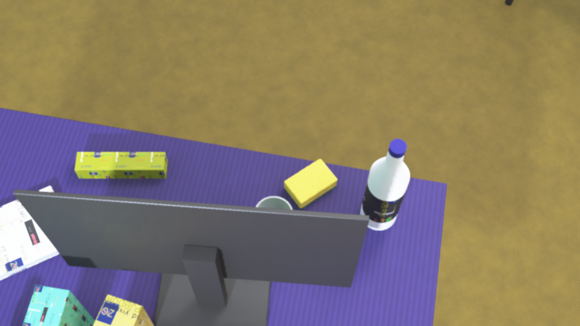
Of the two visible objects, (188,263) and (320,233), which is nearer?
(320,233)

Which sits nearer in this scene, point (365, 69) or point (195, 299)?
point (195, 299)

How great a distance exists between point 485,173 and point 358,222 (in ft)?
5.050

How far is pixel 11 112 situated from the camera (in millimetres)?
1679

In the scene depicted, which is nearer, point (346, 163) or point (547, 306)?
point (547, 306)

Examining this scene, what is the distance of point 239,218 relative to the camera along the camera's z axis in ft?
3.698

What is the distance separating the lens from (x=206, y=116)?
262.5cm

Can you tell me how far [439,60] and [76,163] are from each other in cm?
158.1

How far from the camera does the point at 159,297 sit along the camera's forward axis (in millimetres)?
1481

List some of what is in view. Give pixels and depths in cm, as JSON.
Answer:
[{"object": "sponge", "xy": [310, 184], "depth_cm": 156.8}, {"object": "bottle", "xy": [386, 187], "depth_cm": 138.8}, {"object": "box", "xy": [121, 165], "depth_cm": 157.6}, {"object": "monitor", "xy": [203, 249], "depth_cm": 124.1}]

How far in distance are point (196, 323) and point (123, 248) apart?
0.262 meters

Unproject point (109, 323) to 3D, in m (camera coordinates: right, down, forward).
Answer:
(-0.314, 0.280, 1.303)

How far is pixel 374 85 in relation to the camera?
2690 millimetres

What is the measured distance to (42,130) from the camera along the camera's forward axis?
166.0 cm

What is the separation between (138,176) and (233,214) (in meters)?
0.543

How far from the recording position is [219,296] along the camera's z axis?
140.8 centimetres

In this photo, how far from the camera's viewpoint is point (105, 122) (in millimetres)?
2610

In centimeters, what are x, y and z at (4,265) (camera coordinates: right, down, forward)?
(-57.0, 20.5, 149.7)
